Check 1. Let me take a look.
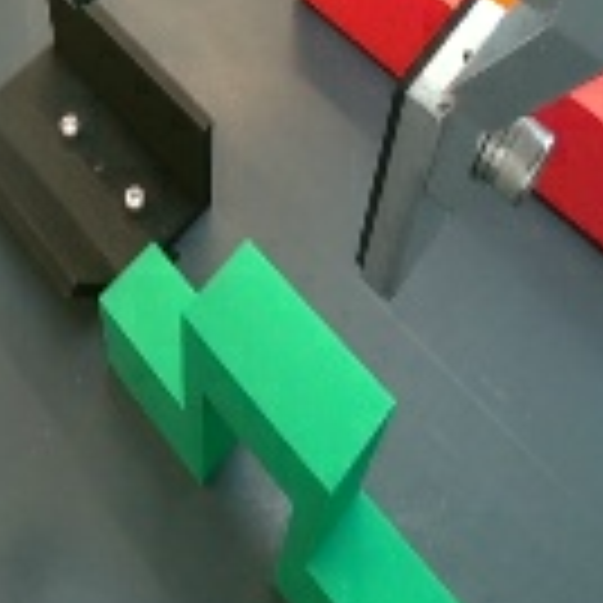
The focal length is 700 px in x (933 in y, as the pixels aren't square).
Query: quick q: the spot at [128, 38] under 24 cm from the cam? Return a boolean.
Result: False
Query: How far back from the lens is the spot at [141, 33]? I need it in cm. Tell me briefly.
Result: Estimated at 39.6 cm.
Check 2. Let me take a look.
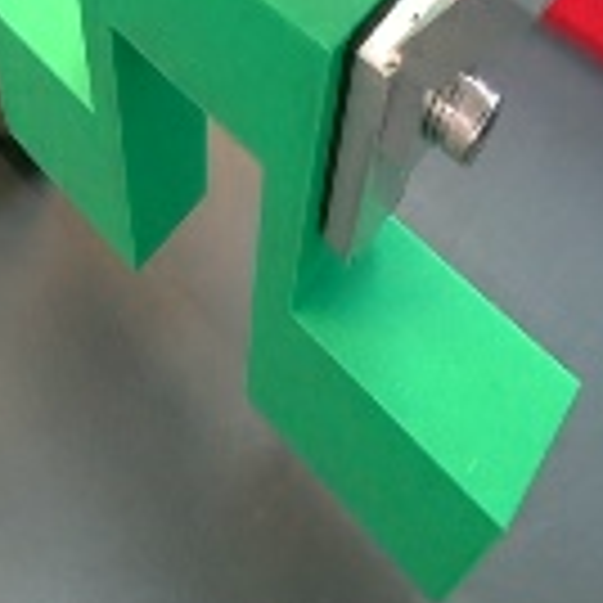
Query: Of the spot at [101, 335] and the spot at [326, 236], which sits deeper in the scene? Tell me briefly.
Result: The spot at [101, 335], I'd say.
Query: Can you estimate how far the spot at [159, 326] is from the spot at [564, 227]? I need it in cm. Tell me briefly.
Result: Approximately 15.0 cm.
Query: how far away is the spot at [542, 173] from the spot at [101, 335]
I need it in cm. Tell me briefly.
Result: approx 17.2 cm
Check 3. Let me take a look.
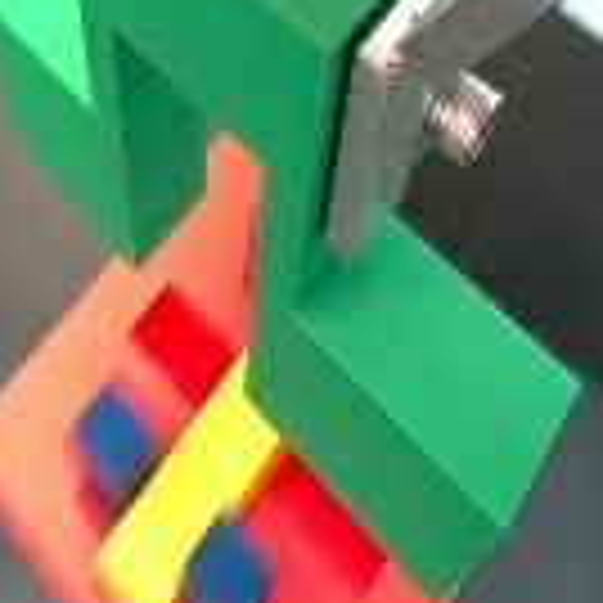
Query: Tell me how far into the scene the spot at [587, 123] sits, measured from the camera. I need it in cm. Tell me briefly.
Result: Maybe 40.2 cm.
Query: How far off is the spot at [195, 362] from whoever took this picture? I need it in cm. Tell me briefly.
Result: Looks like 44.0 cm.
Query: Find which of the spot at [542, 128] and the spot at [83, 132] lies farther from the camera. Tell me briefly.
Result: My answer is the spot at [542, 128].
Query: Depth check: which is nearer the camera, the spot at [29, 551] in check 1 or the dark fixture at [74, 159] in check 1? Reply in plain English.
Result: The spot at [29, 551] in check 1, by the look of it.
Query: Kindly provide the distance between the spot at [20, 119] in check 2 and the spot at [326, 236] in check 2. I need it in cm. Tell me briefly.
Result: approx 11.3 cm
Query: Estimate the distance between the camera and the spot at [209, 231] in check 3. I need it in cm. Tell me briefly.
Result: Somewhere near 42.8 cm.
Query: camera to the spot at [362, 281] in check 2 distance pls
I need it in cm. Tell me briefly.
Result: Looks like 15.4 cm.
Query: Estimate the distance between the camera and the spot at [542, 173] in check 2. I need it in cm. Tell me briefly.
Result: Close to 28.1 cm.
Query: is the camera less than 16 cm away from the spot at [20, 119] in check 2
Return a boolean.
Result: False
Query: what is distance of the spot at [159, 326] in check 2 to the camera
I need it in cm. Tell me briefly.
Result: 23.6 cm or so.
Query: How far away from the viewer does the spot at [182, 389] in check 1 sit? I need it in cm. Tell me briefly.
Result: It's roughly 26.5 cm from the lens.
